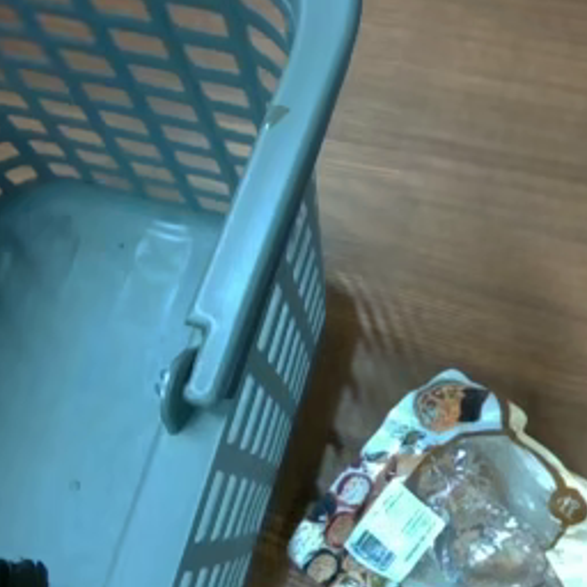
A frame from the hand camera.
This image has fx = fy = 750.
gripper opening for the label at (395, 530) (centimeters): 5
